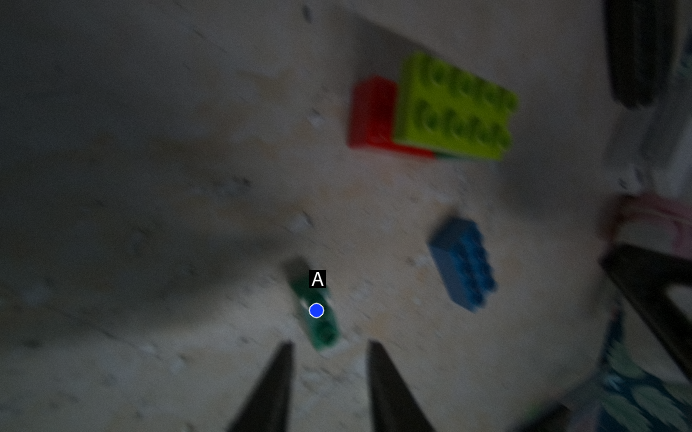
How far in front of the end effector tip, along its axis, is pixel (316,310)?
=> 0.026m.
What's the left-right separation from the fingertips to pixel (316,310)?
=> Left: 0.009m.
